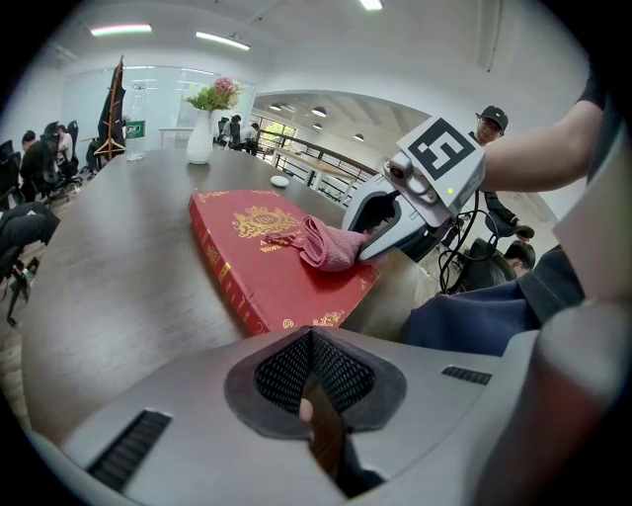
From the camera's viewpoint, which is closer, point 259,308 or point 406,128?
point 259,308

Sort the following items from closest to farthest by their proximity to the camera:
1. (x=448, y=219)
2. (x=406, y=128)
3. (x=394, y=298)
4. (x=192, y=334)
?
(x=192, y=334) → (x=448, y=219) → (x=394, y=298) → (x=406, y=128)

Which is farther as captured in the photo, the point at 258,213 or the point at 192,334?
the point at 258,213

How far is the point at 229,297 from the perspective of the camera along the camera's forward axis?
0.13 m

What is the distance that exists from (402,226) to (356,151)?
528.9cm

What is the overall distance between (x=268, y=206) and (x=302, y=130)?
6.29 m

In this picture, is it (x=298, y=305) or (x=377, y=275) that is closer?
(x=298, y=305)

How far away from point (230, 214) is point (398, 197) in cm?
22.4

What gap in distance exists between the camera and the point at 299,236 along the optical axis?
0.21 m

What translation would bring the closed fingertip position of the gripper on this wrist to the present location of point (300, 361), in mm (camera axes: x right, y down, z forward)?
(-16, 23, -19)

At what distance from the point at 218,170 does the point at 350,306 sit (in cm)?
59.9

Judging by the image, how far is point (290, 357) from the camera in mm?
82

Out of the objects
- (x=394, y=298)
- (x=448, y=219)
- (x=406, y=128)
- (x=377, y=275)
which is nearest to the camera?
(x=448, y=219)

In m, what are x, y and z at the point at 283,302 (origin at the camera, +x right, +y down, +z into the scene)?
(-0.025, 0.044, 0.125)

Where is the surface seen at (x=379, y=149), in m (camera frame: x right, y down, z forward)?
(2.045, -3.154, 3.778)

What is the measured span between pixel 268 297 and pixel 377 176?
201 millimetres

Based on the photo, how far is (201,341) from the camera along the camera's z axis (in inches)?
4.20

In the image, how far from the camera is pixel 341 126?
4019mm

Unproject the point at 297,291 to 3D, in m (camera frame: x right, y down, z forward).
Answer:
(-0.014, 0.037, 0.140)

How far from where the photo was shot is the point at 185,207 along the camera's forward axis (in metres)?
0.24

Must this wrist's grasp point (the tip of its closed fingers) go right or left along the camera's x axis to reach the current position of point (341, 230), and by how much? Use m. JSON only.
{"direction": "right", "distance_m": 0.027}

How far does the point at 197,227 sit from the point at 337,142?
5.67 metres

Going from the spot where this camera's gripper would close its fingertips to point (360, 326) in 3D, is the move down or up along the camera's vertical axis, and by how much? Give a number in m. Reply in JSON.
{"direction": "down", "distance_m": 0.046}

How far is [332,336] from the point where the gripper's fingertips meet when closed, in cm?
2.1

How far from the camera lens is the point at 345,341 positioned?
8.0 centimetres

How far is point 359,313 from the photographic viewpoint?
0.20m

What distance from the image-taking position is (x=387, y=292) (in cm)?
26.6
